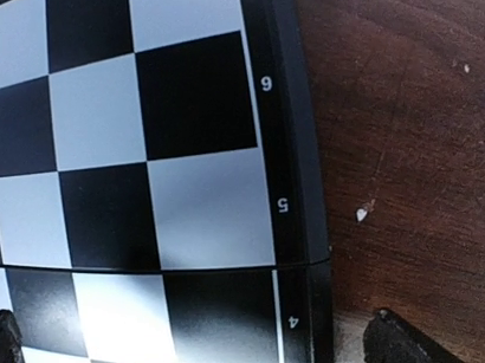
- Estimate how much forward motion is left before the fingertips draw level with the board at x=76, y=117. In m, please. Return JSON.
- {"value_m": 0.048}
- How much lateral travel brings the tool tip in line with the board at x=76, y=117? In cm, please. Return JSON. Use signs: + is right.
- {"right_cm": -3.6}
